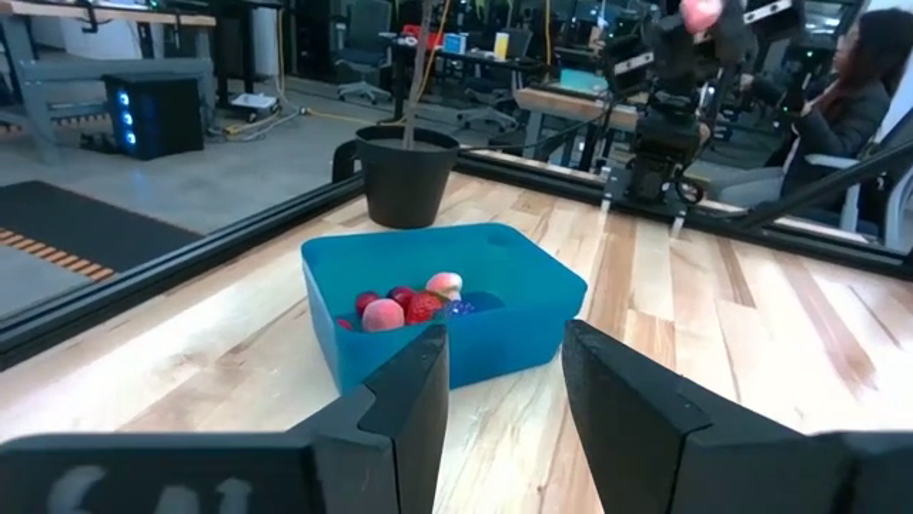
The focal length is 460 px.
Does the black pot seen at <407, 173> lie within 200 mm of the gripper's fingertips in a direct line?
1: Yes
2: No
2
which direction should the gripper slide sideways so it gets closer to the strawberry seen at <425, 304>?
1: left
2: right
1
Would the pink ball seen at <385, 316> be close enough for the gripper fingertips to reach if they can move at most 400 mm in a straight line?
1: No
2: Yes
2
